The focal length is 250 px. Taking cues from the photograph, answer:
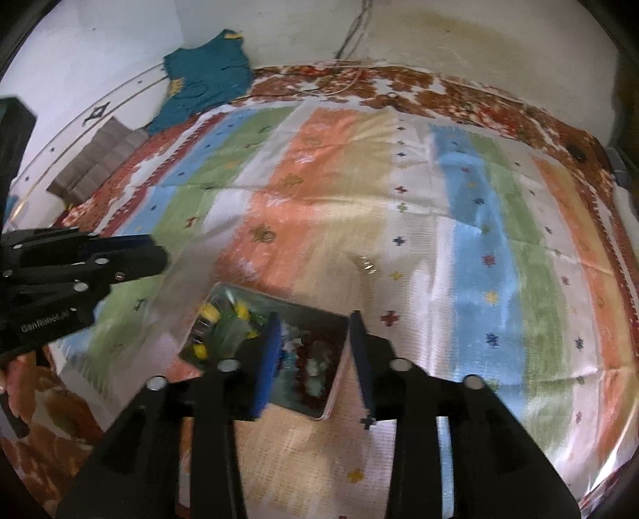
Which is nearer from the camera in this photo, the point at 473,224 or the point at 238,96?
the point at 473,224

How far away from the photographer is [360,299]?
0.281 metres

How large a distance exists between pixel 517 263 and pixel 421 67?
84.1cm

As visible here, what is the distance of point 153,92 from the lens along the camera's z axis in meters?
0.712

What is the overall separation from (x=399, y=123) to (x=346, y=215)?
35.0 cm

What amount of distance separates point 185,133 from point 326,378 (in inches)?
30.02

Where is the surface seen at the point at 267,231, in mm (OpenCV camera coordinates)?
(-75, -43, 350)

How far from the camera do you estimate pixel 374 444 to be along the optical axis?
17.5cm

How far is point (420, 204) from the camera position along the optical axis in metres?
0.350

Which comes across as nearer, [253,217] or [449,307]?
[449,307]

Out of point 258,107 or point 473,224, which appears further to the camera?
point 258,107

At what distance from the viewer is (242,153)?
0.478 meters

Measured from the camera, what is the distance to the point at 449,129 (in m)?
0.515

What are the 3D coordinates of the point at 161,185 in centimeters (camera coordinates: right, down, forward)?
(-35.4, -16.9, 45.0)

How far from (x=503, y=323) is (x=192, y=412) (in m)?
0.332

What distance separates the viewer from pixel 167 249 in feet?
1.112

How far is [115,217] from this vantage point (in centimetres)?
40.4

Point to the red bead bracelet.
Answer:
[316, 361]
